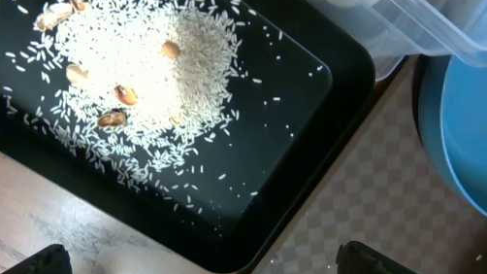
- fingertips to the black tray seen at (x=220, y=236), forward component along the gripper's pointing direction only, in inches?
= 5.2
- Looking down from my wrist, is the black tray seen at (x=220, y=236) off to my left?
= No.
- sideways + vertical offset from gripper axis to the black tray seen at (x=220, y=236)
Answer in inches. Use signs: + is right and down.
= [0.6, 4.3]
